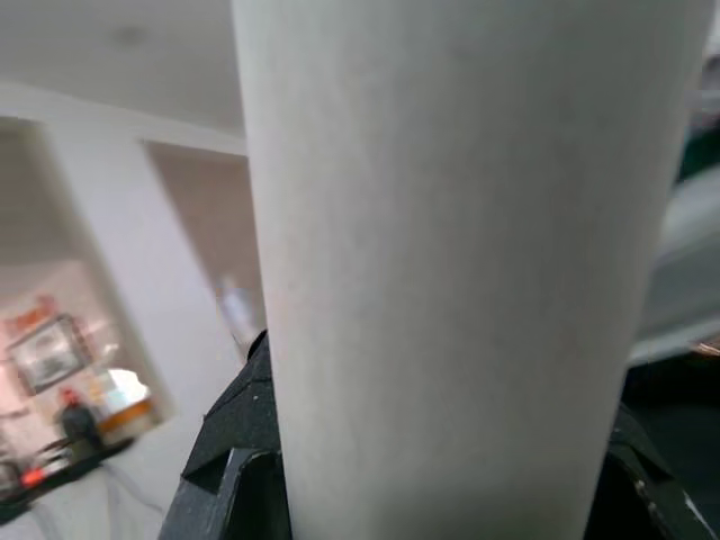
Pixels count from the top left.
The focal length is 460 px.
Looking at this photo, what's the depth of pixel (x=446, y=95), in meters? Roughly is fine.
approximately 0.04 m

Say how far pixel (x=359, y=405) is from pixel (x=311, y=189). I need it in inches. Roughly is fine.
approximately 1 in

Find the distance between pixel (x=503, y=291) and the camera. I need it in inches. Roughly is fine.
approximately 2 in

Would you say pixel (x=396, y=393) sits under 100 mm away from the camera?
yes

